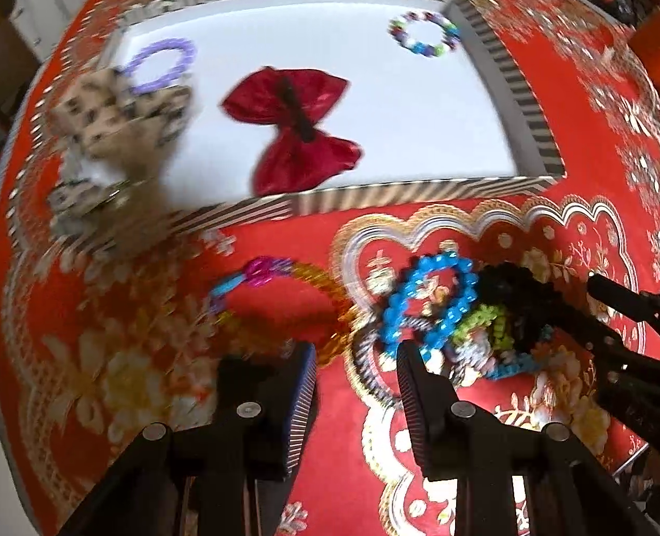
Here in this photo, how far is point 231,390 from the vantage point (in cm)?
13.8

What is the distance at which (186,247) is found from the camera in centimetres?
17.5

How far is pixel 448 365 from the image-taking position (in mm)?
171

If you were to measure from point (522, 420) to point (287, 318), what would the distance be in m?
0.17

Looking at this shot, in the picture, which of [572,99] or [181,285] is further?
[572,99]

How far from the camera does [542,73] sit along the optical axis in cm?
23.9

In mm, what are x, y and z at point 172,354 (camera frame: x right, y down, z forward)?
(-91, 49, 162)

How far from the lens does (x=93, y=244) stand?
0.15m

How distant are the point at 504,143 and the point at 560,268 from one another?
4.13 inches

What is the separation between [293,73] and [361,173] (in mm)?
85

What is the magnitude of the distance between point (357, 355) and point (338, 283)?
41 millimetres

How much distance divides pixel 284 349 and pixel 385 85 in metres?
0.19

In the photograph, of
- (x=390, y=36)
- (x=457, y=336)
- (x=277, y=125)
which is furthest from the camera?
(x=390, y=36)

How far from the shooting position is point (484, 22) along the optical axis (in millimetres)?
198

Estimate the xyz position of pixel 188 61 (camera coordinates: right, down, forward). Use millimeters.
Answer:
(-118, -165, 200)

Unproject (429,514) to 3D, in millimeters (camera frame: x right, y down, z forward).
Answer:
(59, 157, 150)

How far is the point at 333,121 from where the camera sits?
7.73 inches

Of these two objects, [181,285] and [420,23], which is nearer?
[181,285]

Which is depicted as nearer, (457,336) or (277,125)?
(457,336)

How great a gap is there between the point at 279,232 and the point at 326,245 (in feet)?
0.09

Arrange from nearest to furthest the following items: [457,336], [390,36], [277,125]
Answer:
1. [457,336]
2. [277,125]
3. [390,36]

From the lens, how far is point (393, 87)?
207 mm

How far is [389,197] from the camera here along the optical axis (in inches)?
6.72
